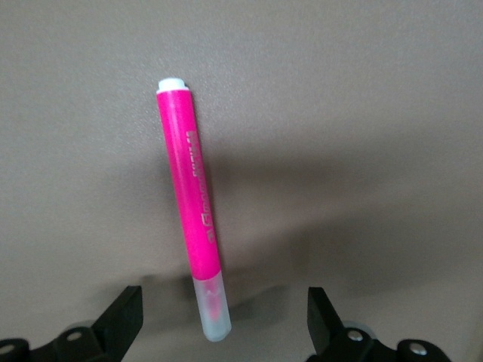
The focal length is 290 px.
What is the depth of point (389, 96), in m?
0.141
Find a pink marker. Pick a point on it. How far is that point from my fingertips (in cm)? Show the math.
Where the fingertips would meet: at (225, 294), depth: about 16.4 cm
Pink marker: at (175, 102), depth: about 12.8 cm
Ahead = object depth - fingertip depth = 12.8 - 16.4 = -3.6 cm
Right of the fingertips: about -2.0 cm
Down from the fingertips: about -9.8 cm
Total distance = sqrt(ahead^2 + right^2 + down^2) = sqrt((-3.6)^2 + (-2.0)^2 + (-9.8)^2) = 10.6 cm
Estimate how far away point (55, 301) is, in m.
0.159
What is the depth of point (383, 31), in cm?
13.4
